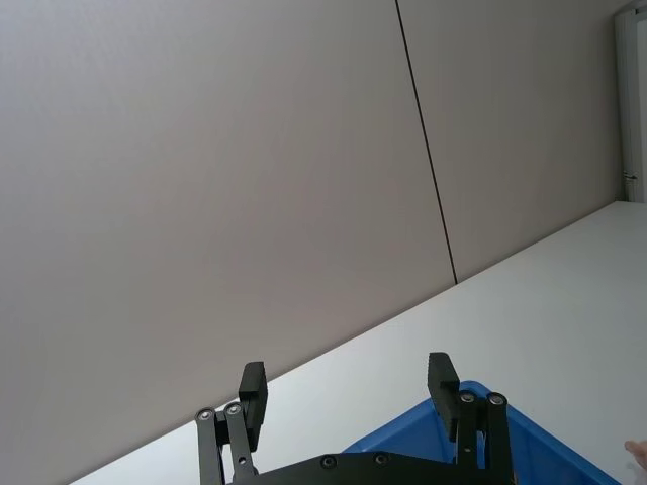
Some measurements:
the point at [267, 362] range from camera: 56.1 cm.
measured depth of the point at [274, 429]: 47.6 cm.
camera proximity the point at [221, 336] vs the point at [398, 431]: The point at [398, 431].
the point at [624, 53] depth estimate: 69.2 cm.
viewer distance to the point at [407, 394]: 47.6 cm.
